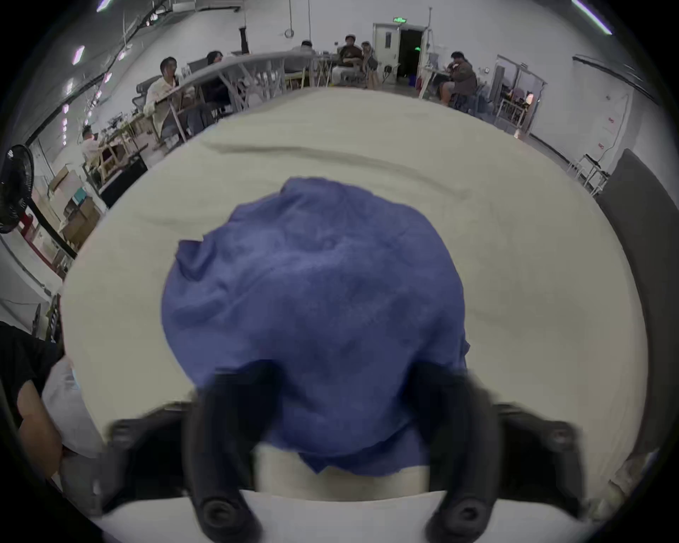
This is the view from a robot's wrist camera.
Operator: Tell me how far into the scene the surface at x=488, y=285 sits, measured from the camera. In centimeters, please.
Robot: about 17.8 cm
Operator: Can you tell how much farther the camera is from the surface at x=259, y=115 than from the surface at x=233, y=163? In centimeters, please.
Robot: about 18.7 cm
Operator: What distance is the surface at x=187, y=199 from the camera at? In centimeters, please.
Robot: about 25.5 cm
